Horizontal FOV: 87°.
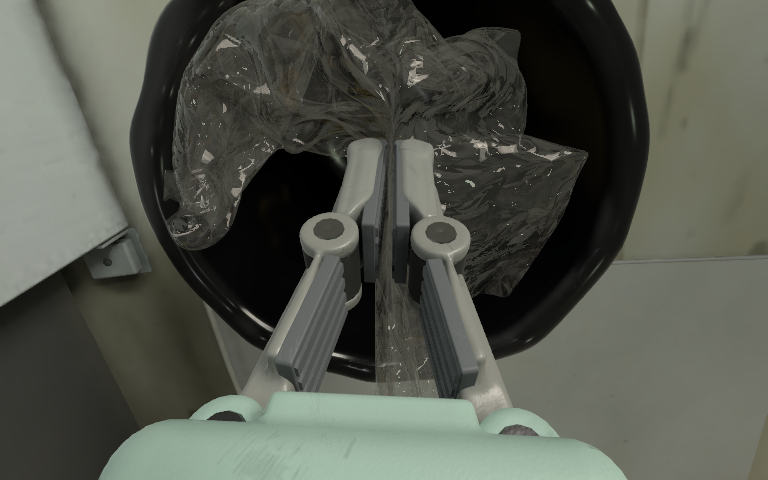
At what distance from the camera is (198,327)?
1.827ft

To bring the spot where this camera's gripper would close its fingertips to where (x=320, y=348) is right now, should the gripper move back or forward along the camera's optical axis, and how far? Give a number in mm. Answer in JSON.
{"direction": "back", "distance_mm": 42}

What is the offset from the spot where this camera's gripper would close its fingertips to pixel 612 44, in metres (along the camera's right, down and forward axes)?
(0.099, -0.071, 0.044)

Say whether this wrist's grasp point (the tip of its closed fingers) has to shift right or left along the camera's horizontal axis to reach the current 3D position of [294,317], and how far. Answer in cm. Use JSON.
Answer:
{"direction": "left", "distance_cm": 2.0}

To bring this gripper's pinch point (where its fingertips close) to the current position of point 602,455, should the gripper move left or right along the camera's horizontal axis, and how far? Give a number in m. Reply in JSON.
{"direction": "right", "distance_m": 0.027}

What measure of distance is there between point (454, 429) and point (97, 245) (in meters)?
0.500

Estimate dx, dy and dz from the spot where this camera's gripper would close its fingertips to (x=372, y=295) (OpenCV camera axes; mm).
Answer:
(-10, 57, 166)

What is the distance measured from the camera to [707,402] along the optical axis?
2.023 feet

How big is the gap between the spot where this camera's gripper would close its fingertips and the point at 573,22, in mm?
120

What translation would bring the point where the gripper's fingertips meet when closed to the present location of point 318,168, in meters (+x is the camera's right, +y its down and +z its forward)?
(-0.073, -0.062, 0.307)

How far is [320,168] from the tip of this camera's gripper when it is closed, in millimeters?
327

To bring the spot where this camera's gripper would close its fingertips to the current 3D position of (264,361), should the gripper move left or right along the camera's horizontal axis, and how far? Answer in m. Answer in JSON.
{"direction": "left", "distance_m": 0.027}

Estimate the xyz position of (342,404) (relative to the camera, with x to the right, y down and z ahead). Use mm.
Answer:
(-6, 25, 62)

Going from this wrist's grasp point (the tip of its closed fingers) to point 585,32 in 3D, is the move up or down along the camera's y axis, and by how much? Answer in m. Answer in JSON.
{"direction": "up", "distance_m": 0.075}

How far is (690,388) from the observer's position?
1.986 feet

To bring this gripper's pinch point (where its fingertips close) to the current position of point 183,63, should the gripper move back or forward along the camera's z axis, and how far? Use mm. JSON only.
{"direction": "forward", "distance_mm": 47}

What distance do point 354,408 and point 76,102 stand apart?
52.7 cm

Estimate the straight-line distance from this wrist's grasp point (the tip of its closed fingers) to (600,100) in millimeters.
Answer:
132

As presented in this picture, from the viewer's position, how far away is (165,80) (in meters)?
0.185

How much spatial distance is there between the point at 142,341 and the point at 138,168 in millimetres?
459
